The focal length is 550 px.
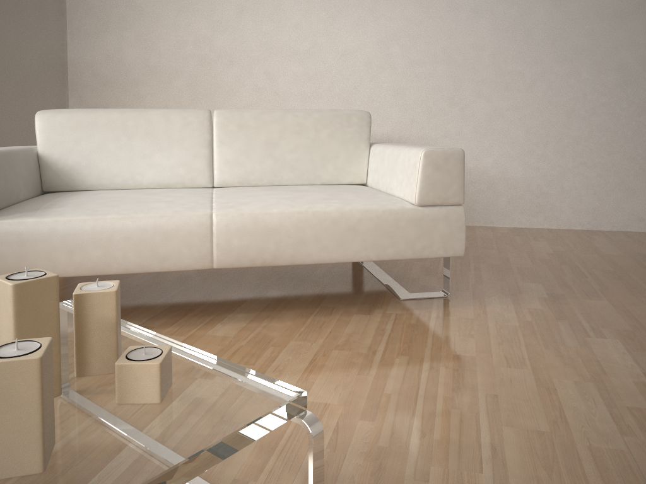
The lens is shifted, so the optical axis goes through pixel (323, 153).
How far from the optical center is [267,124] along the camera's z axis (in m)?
2.47

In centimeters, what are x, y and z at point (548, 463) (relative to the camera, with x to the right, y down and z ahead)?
(43, 60, 106)

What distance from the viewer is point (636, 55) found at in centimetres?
339

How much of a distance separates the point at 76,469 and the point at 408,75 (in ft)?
10.9

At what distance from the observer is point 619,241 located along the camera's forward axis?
123 inches

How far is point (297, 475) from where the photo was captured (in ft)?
3.38

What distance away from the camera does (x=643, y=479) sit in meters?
1.01

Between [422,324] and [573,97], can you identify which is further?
[573,97]

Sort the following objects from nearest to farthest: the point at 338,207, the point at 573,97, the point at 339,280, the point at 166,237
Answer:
the point at 166,237, the point at 338,207, the point at 339,280, the point at 573,97

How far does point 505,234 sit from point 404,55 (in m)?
1.34

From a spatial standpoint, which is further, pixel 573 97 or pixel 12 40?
pixel 12 40

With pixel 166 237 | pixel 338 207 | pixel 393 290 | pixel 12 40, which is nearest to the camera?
pixel 166 237

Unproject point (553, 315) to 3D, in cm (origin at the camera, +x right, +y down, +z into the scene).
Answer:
(80, 56, 191)

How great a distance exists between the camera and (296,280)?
237cm

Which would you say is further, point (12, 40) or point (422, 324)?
point (12, 40)

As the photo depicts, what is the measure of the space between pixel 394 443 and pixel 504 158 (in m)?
2.74

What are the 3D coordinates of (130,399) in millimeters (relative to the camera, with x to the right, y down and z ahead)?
(-278, 354, 796)

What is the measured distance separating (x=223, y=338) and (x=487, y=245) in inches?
71.3

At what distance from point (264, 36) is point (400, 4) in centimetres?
99

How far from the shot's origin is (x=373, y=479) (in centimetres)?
102

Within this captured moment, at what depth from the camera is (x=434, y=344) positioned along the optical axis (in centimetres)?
165

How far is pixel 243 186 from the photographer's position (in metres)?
2.41

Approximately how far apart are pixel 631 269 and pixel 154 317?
2.08 metres
